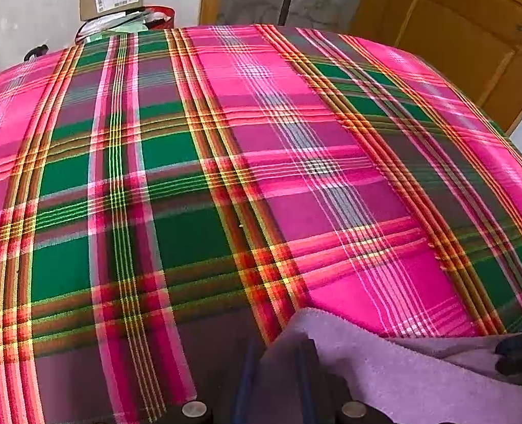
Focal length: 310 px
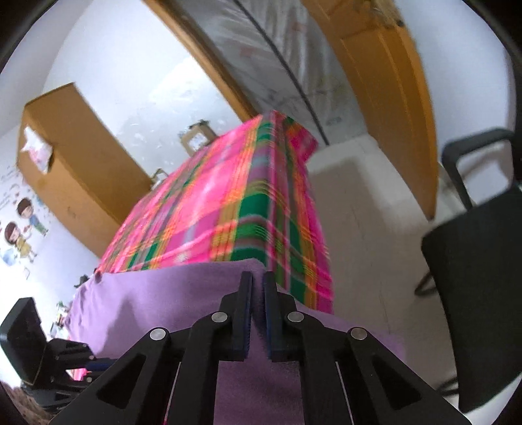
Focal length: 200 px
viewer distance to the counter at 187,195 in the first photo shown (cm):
18.5
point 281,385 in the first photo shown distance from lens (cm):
10.8
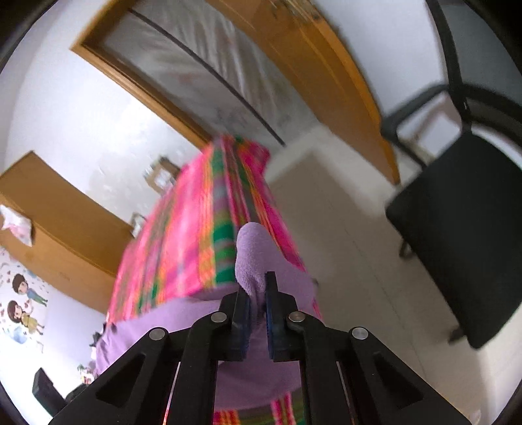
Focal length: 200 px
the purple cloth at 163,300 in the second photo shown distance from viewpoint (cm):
18.2
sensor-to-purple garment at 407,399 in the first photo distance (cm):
10.6
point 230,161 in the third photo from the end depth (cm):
20.9
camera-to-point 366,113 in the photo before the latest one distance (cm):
110.6
